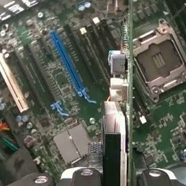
Tell me if pixel (140,104) is beyond 90 cm from the camera. Answer yes or no. Answer: no
The gpu at pixel (118,120) is how far from the camera? Answer: ~13.6 cm
Depth to the open processor socket at pixel (162,59), please. Answer: ~37.3 cm
Report the depth value at pixel (174,118). Answer: ~38.3 cm
